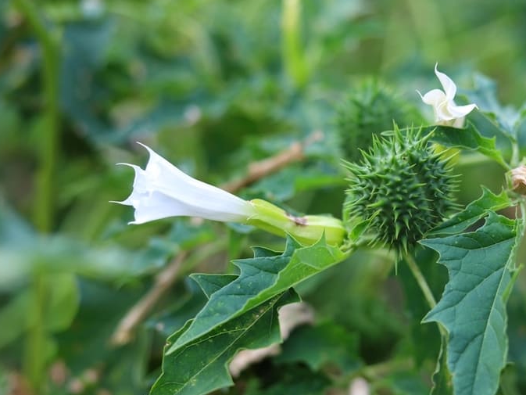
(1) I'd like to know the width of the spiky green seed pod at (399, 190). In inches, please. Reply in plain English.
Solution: Maybe 1.4 inches.
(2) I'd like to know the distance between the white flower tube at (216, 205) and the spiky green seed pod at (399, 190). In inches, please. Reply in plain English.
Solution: I get 2.4 inches.
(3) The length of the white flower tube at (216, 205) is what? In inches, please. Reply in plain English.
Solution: I'd say 3.1 inches.
